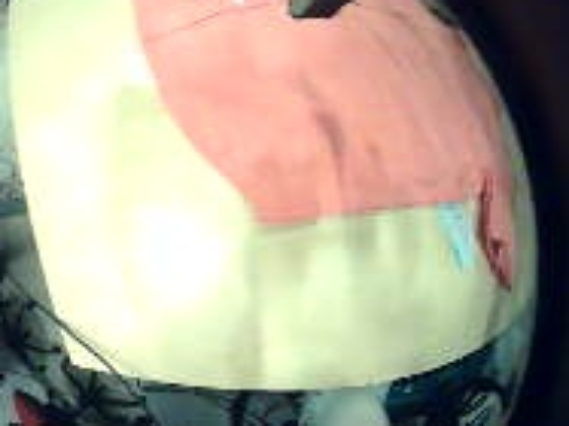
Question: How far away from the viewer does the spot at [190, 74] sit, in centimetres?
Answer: 21.5 centimetres.

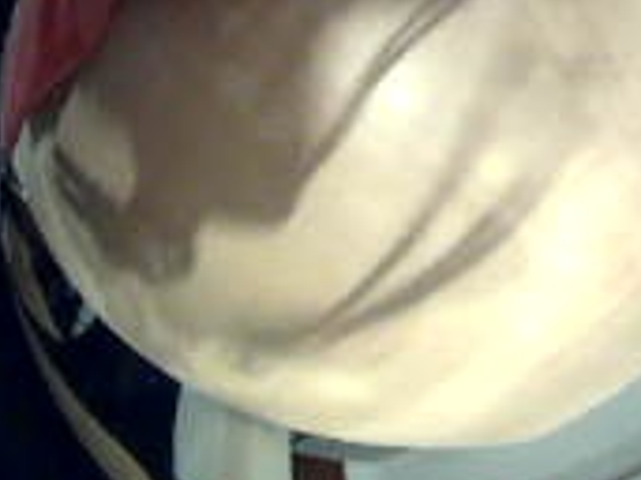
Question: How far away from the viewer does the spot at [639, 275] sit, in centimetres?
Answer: 7.5 centimetres.

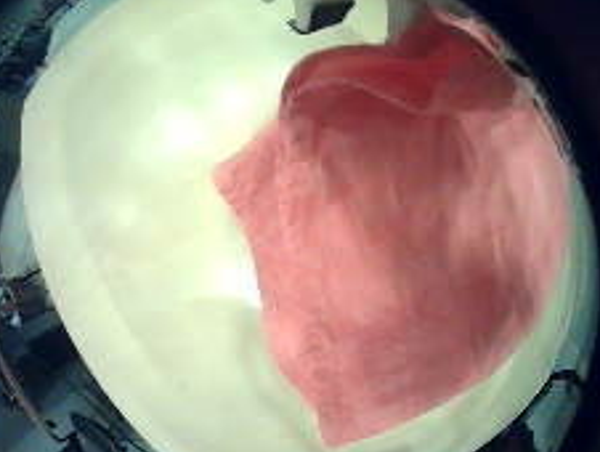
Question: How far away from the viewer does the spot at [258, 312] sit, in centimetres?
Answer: 9.9 centimetres.

